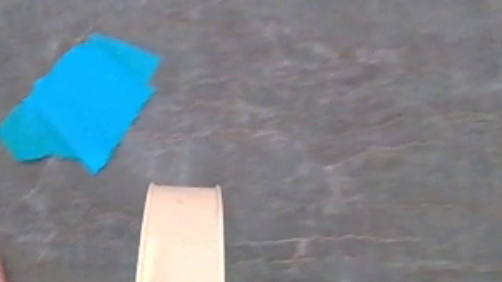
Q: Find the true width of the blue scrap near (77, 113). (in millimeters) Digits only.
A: 56
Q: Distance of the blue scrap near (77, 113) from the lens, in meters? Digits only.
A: 0.344
